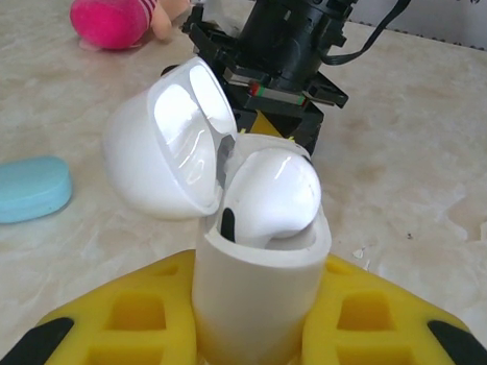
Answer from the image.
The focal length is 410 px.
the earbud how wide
1.5 centimetres

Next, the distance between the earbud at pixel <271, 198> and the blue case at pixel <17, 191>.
25.2 centimetres

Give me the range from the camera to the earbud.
6.3 centimetres

